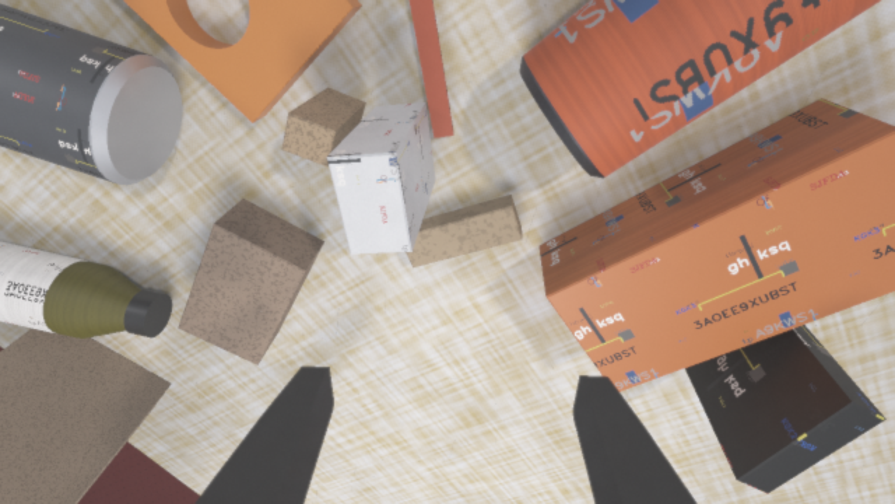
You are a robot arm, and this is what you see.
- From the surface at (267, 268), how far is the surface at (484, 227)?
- 12.7 centimetres
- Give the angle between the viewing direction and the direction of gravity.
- 31 degrees
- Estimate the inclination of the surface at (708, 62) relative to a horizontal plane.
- 9 degrees
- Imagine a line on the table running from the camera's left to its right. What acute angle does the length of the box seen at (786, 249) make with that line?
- 35 degrees
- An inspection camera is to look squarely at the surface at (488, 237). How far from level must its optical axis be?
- 90 degrees
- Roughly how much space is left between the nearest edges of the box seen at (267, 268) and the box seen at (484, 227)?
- 5.4 centimetres
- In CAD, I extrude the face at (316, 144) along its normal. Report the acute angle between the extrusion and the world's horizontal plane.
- 90 degrees
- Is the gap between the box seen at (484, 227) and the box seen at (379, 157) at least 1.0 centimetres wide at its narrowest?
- yep
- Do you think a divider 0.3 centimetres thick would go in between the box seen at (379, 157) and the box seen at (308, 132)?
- yep
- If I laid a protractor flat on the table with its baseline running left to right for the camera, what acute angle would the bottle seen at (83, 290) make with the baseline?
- 11 degrees
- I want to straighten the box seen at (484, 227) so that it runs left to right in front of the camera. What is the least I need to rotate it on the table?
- 20 degrees
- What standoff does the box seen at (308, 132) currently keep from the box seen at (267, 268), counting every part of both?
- 7.2 centimetres
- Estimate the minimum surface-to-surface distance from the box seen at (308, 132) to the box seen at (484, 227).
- 6.1 centimetres
